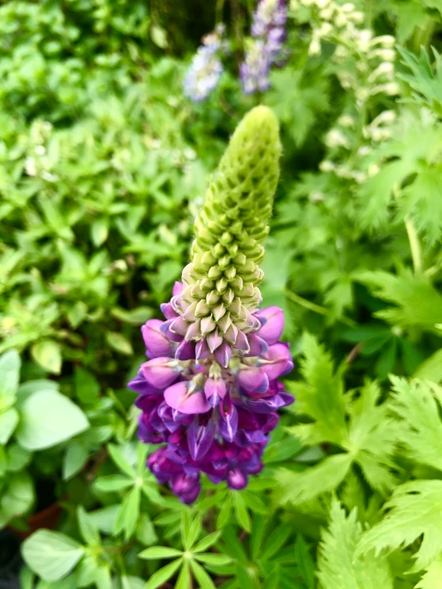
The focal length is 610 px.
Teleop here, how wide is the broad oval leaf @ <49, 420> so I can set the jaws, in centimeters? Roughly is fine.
3 centimeters
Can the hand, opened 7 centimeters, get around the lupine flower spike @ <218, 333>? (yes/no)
Yes
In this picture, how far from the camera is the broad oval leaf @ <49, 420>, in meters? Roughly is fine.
0.26 meters
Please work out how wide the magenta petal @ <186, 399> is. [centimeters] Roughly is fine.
1 centimeter
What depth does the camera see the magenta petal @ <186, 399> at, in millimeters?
189 millimeters
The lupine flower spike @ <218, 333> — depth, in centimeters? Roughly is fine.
18 centimeters
